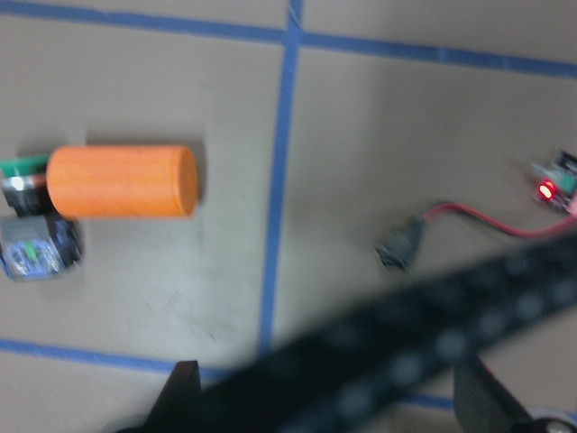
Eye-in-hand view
Input: Are my finger tips less than 10 centimetres off from the green cap at 29,166?
Output: Nope
Input: How far would the fingers have to move in a straight line to touch the orange cylinder at 95,180? No need to be exact. Don't use digits.
Output: Nineteen centimetres
